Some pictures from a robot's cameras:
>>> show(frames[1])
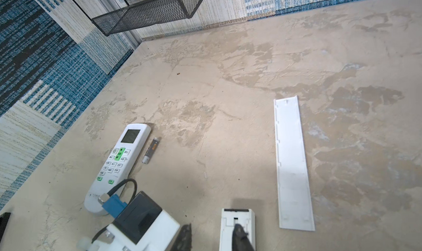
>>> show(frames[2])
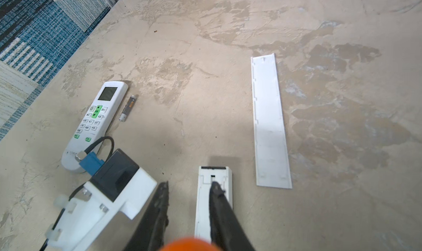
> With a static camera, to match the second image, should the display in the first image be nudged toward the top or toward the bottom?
toward the top
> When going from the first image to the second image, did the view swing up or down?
down
